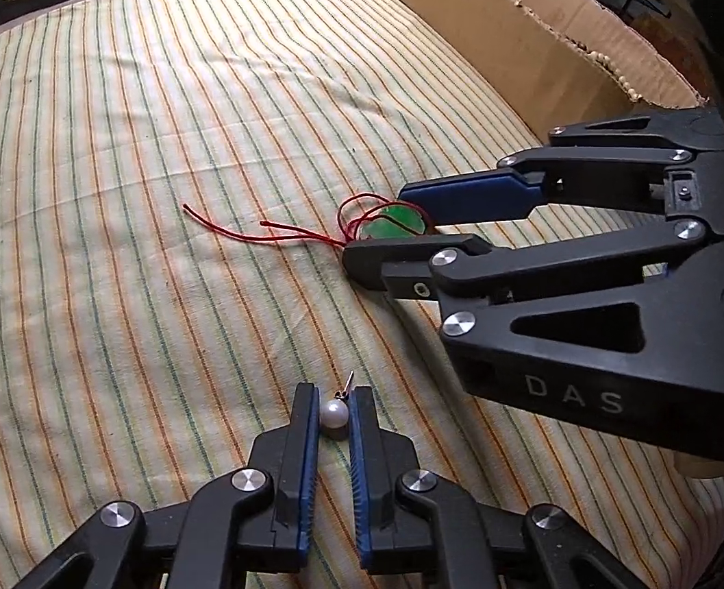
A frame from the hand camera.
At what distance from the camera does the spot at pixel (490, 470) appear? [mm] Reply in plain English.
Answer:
It's roughly 125 millimetres from the lens.
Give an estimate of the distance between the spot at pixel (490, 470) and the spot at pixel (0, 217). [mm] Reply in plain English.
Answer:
Looks like 203 millimetres.
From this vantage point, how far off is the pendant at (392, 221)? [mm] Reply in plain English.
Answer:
155 millimetres, roughly.
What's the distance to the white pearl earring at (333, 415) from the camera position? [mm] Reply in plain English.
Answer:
Somewhere near 118 millimetres.
